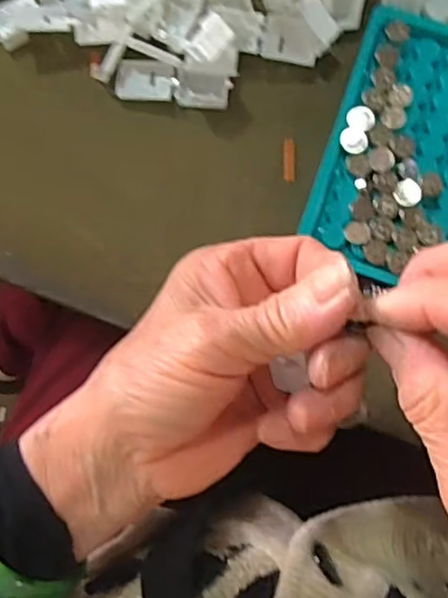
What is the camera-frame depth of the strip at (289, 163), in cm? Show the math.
Edge pixels: (289, 138), (289, 183)
True size across the view ~ 2.3 cm
Size in the image = 183 - 138 = 45 px
Focal length ~ 600 px
Depth = focal length * true size / size in the image = 600 * 2.3 / 45 = 30.7 cm
